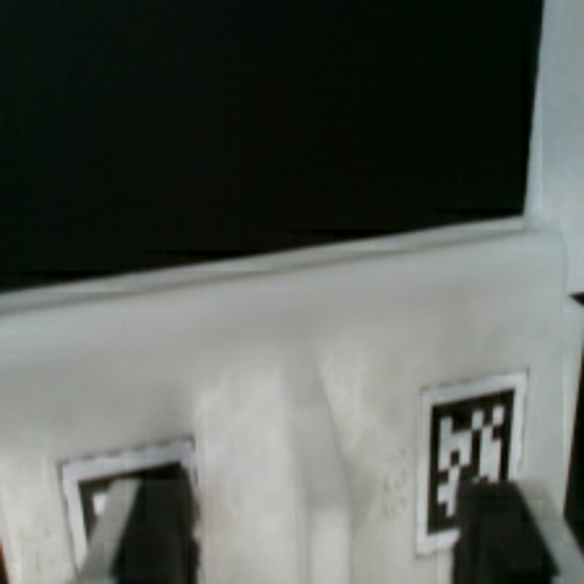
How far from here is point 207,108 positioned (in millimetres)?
84

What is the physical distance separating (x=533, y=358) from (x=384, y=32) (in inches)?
2.03

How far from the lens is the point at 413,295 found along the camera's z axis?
84 millimetres

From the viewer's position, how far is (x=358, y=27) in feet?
0.28

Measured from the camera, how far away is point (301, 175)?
0.294 feet

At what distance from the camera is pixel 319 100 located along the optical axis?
0.09m

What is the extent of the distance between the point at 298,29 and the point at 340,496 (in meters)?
0.05

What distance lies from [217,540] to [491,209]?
0.247ft

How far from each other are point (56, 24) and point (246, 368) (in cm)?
5.1

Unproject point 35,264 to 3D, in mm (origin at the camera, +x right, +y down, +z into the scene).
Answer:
(-53, -3, 84)

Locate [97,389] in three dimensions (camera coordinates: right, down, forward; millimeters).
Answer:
(-37, 11, 78)

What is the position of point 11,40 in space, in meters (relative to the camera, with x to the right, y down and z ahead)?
(-0.053, -0.026, 0.076)

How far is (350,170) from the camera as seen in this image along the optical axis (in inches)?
3.57

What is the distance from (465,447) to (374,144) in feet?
0.14

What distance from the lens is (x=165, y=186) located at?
0.281 ft

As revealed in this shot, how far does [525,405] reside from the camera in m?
0.09

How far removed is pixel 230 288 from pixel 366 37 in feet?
0.13

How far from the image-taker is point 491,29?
0.09 m
